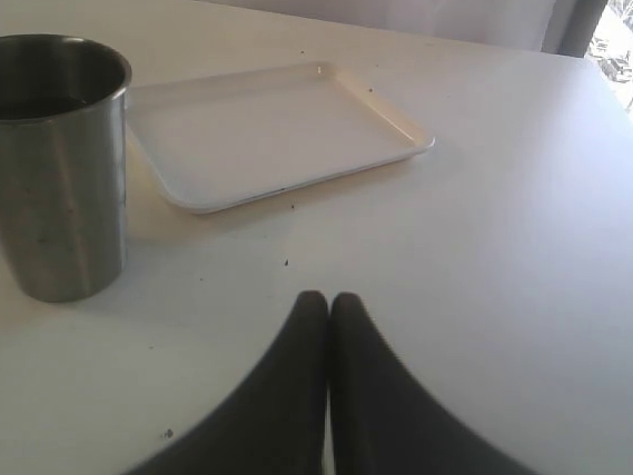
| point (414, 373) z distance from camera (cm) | 29.9 |
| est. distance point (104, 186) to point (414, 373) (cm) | 18.7 |
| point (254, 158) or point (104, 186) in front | point (104, 186) |
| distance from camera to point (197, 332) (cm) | 30.4 |
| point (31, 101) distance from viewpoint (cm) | 29.0 |
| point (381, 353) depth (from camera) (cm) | 9.3 |
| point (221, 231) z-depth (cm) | 36.9 |
